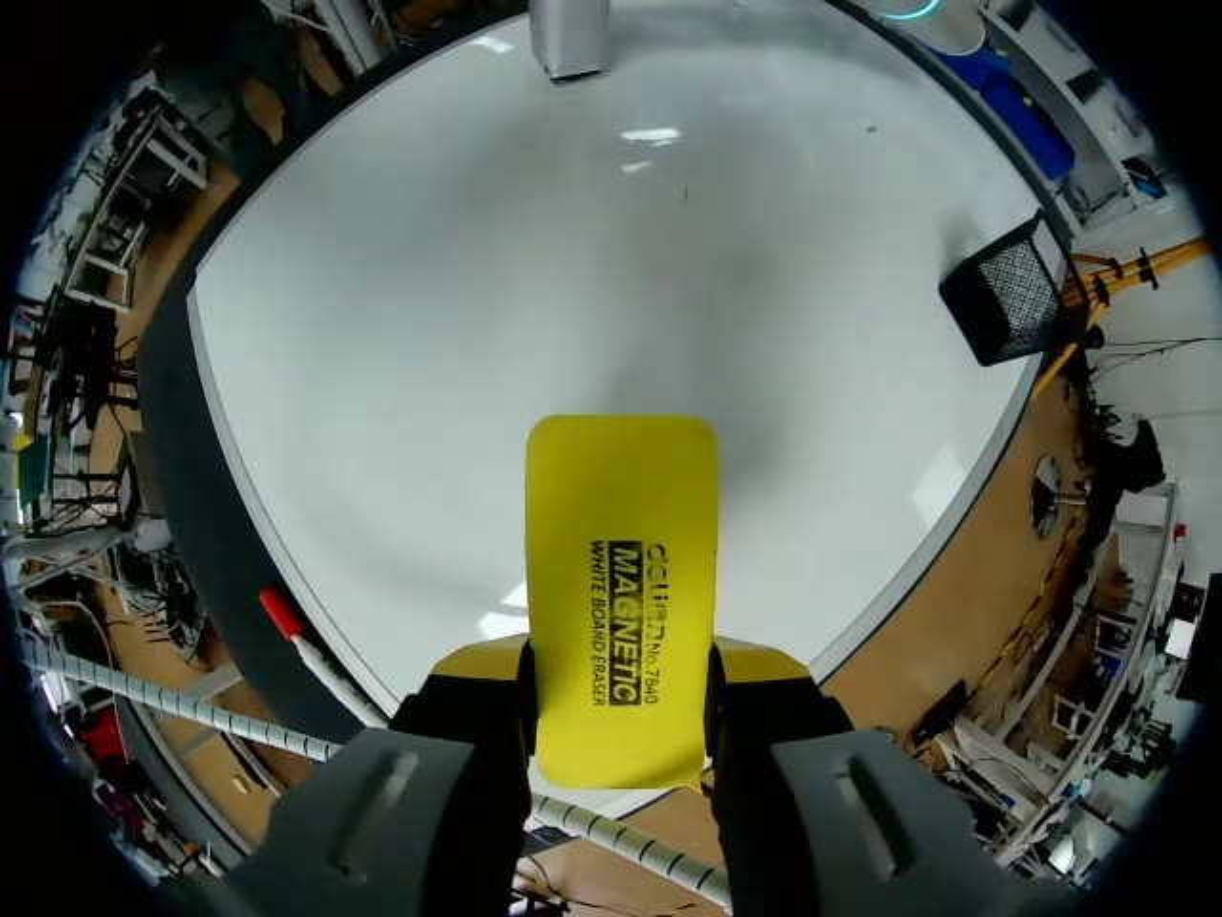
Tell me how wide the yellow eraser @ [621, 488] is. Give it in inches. 1.8in.
